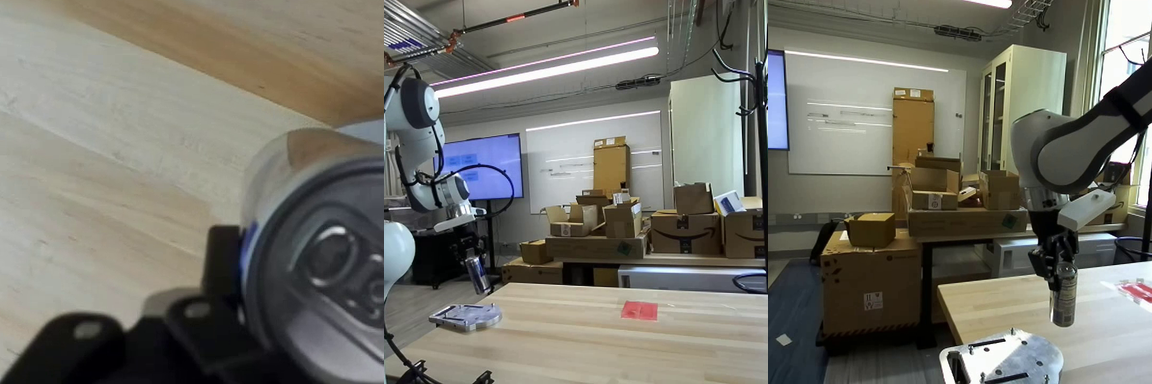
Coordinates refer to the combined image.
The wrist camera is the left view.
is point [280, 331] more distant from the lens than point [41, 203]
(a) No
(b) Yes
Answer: (a)
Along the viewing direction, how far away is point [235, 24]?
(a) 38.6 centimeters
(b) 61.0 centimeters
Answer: (a)
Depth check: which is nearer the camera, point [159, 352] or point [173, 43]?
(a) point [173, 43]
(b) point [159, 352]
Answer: (b)
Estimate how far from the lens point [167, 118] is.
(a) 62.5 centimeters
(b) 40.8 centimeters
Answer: (b)
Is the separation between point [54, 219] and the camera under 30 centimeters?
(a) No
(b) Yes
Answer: (a)
